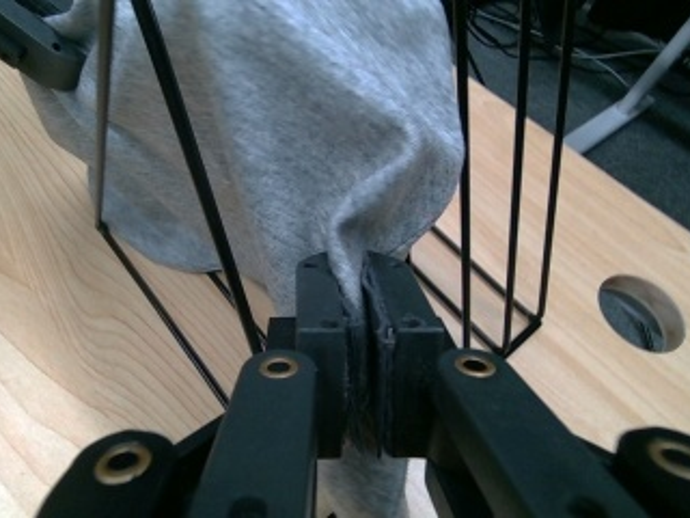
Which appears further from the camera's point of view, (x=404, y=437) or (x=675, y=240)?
(x=675, y=240)

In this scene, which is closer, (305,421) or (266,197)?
(305,421)

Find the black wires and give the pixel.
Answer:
(516,171)

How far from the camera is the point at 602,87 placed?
1537mm

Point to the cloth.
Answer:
(307,119)

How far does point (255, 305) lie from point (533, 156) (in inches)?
8.97

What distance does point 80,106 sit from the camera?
171mm

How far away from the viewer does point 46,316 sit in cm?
21.9

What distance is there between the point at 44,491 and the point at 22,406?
38 millimetres

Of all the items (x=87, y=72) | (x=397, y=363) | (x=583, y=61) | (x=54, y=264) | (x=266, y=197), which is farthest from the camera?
(x=583, y=61)

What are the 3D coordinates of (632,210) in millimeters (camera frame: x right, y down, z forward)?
(192, -33, 328)

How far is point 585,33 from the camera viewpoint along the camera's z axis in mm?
1670

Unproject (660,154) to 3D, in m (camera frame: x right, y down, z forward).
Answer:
(0.895, -0.298, 1.398)

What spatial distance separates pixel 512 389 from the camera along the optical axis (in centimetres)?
6.5

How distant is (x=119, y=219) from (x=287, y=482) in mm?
230

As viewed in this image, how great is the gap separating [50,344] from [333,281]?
185 millimetres

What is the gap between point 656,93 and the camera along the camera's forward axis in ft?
5.117

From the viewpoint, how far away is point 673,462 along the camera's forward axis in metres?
0.057

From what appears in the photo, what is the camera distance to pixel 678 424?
0.823 ft
